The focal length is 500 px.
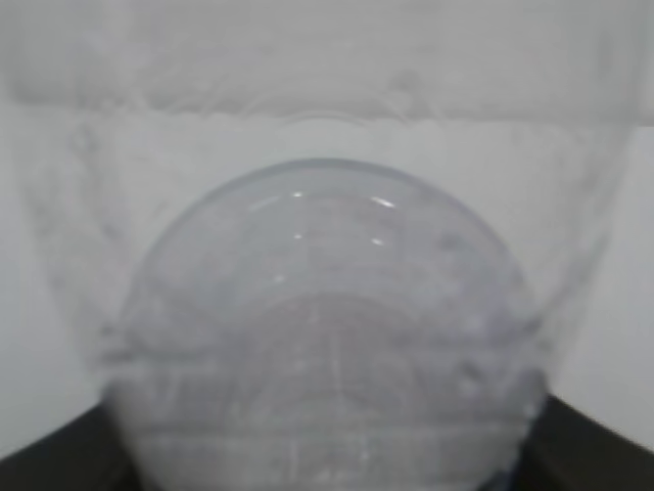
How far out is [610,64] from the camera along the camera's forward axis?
12.53 inches

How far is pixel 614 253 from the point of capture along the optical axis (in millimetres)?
245

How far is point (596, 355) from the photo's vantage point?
203 mm

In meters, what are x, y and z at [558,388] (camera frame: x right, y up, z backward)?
(0.087, -0.062, -0.193)

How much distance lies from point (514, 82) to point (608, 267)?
14.0 cm

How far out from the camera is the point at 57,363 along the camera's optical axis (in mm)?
213

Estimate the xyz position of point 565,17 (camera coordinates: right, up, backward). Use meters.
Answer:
(0.147, 0.129, -0.314)

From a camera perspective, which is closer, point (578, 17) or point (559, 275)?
point (559, 275)

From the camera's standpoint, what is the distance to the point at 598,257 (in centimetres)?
24.3

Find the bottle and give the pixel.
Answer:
(327,327)

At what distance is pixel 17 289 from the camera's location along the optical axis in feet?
0.812

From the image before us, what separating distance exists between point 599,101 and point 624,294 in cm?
15.3

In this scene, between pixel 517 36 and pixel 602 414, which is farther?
pixel 517 36

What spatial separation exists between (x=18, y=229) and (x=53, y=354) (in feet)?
0.334

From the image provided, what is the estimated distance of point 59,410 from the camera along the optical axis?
19.6 centimetres

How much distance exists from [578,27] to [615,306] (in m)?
0.187

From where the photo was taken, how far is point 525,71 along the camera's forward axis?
32.2 cm
